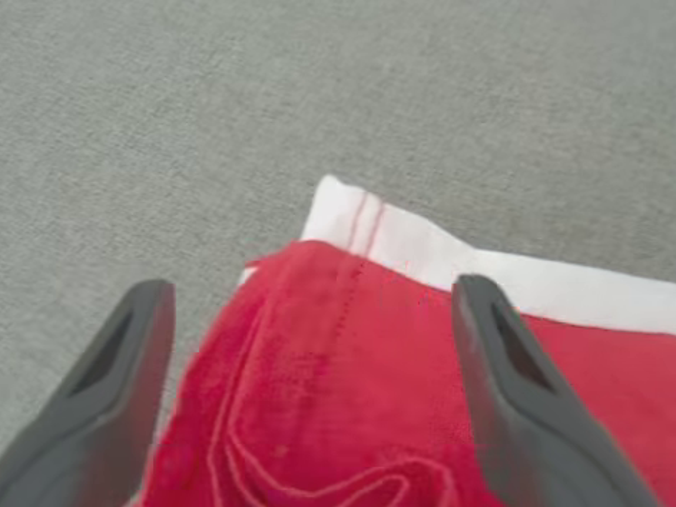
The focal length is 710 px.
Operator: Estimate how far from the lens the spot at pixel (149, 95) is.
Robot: 0.287 m
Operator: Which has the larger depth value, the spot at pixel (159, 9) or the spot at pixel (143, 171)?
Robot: the spot at pixel (159, 9)
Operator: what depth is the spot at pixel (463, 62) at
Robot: 0.265 m
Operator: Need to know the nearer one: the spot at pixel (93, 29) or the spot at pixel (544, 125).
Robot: the spot at pixel (544, 125)
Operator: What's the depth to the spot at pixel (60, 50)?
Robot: 0.315 m
